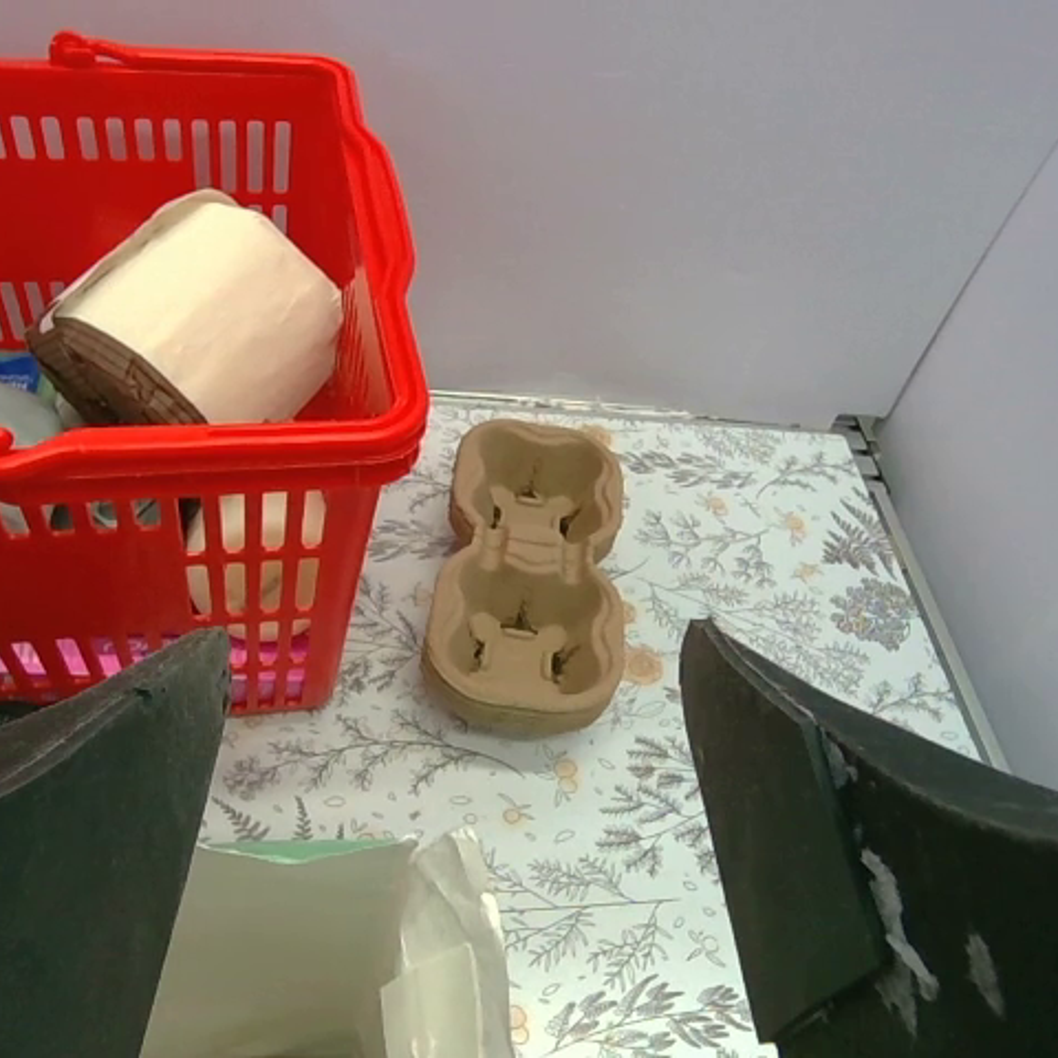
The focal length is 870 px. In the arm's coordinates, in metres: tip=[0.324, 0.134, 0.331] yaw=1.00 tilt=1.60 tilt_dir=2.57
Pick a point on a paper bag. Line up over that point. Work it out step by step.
Paper bag: at (267, 986)
Where the gripper would land: (394, 1051)
Offset right in the image: about -0.045 m
Offset up in the image: about -0.006 m, after correcting for the viewing angle (in raw pixels, the point is above the landing spot)
Image right, in the arm's axes = (cos(yaw), sin(yaw)) = (cos(1.00), sin(1.00)) = (0.540, 0.841)
Image up, in the arm's axes = (-sin(yaw), cos(yaw)) = (-0.841, 0.540)
Move = offset right * image right + offset up * image up = -0.045 * (0.540, 0.841) + (-0.006) * (-0.841, 0.540) = (-0.019, -0.041) m
Target = tip + move = (0.324, 0.134) + (-0.019, -0.041) = (0.305, 0.093) m
Distance to move = sqrt((-0.019)^2 + (-0.041)^2) = 0.045 m
Lined up before moving (within 0.02 m)? 0.045 >= 0.02, so no
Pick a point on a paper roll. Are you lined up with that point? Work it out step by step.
Paper roll: at (203, 320)
Where the gripper would land: (394, 1051)
Offset right in the image: about -0.107 m
Offset up in the image: about 0.253 m
Image right, in the arm's axes = (cos(yaw), sin(yaw)) = (cos(1.00), sin(1.00)) = (0.540, 0.841)
Image up, in the arm's axes = (-sin(yaw), cos(yaw)) = (-0.841, 0.540)
Move = offset right * image right + offset up * image up = -0.107 * (0.540, 0.841) + 0.253 * (-0.841, 0.540) = (-0.271, 0.047) m
Target = tip + move = (0.324, 0.134) + (-0.271, 0.047) = (0.053, 0.181) m
Distance to move = sqrt((-0.271)^2 + 0.047^2) = 0.275 m
Lined up (within 0.02 m)? 0.275 >= 0.02, so no
